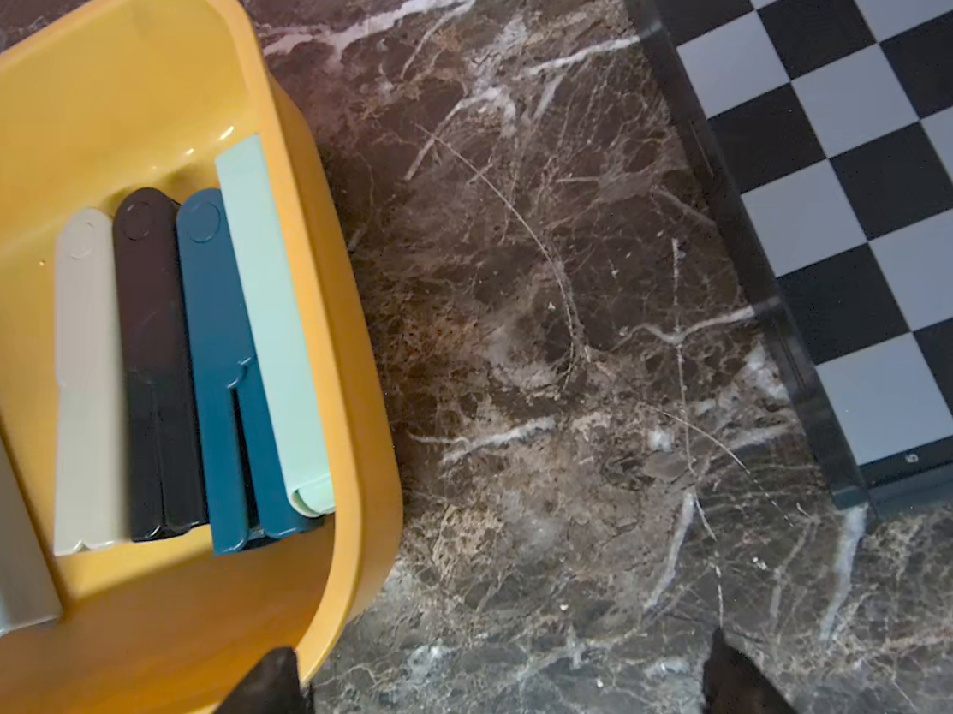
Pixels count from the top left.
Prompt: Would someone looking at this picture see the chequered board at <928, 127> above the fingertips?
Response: Yes.

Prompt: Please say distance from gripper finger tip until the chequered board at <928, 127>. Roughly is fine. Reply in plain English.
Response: Around 19cm to the chequered board at <928, 127>.

